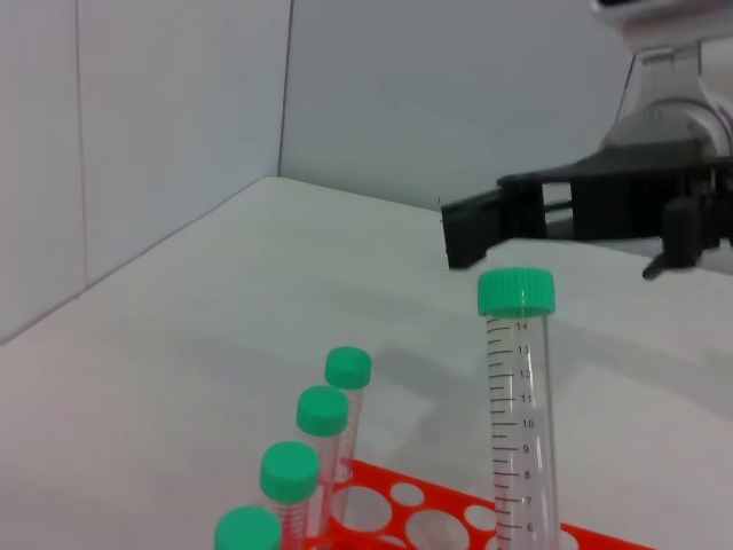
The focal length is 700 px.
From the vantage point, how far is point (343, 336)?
55.7 centimetres

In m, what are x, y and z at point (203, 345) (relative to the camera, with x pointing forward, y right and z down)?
(0.518, -0.115, 0.050)

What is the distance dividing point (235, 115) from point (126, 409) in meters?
0.39

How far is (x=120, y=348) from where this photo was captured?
19.63 inches

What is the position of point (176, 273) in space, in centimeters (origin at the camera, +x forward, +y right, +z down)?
(61.1, -15.9, -0.4)

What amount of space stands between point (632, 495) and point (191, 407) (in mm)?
283

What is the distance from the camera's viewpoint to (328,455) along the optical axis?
284 millimetres

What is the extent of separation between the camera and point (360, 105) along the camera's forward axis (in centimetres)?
83.8

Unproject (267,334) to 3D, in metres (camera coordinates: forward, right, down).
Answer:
(0.544, -0.071, 0.043)

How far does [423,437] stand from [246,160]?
1.472 feet

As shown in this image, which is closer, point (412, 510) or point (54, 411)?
point (412, 510)

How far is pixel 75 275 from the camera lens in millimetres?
545

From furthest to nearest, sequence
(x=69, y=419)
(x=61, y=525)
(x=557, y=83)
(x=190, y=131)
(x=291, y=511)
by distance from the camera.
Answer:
(x=557, y=83)
(x=190, y=131)
(x=69, y=419)
(x=61, y=525)
(x=291, y=511)

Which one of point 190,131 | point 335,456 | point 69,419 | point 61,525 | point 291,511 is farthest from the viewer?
point 190,131

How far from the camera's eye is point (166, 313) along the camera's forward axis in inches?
21.67

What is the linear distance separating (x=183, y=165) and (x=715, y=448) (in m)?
0.50

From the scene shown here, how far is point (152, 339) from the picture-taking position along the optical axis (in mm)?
515

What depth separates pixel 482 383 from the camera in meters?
0.53

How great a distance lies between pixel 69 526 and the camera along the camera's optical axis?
356 mm

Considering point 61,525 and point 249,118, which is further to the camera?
point 249,118

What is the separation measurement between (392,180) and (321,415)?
0.62m

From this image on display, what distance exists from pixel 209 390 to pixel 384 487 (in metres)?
0.18

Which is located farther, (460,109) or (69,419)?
(460,109)
